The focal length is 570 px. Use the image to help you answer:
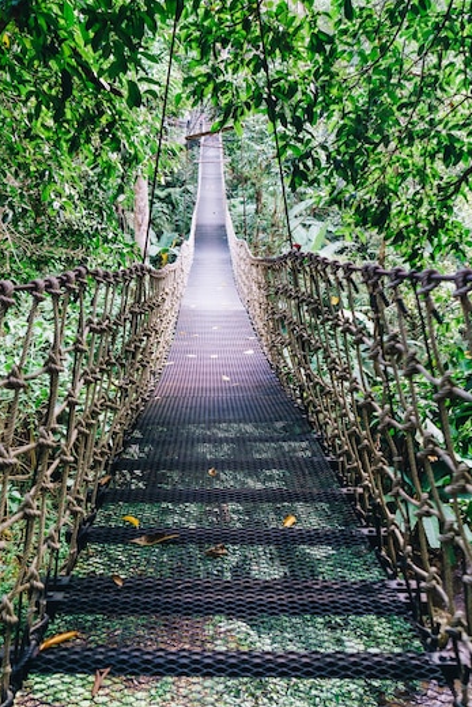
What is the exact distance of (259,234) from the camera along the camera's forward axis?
12737 mm

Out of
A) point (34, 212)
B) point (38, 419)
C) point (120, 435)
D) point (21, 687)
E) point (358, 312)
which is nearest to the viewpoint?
point (21, 687)

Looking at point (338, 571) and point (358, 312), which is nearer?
point (338, 571)

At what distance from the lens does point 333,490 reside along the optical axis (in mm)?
1788

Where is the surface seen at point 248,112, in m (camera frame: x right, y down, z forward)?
(0.05, -1.05, 2.51)

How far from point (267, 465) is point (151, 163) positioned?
7.25ft

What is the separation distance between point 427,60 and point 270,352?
214 centimetres

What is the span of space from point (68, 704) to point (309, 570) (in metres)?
0.63

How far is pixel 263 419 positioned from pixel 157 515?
1048 millimetres

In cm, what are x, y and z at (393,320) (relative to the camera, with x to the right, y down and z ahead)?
(160, -33, 582)

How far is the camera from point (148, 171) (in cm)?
359

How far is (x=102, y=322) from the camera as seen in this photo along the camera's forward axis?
163 cm

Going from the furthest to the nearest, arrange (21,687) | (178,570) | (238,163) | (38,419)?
1. (238,163)
2. (38,419)
3. (178,570)
4. (21,687)

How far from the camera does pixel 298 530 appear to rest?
1.54 m

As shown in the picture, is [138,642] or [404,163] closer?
[138,642]

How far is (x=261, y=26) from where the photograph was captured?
7.14 feet

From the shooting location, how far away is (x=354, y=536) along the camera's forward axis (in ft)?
4.96

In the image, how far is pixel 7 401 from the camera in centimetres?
266

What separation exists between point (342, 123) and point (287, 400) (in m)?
1.37

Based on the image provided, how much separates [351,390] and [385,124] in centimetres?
162

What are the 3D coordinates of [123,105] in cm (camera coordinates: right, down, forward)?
(-55, -120, 278)

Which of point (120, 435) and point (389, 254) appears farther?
point (389, 254)

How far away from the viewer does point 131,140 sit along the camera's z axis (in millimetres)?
2695
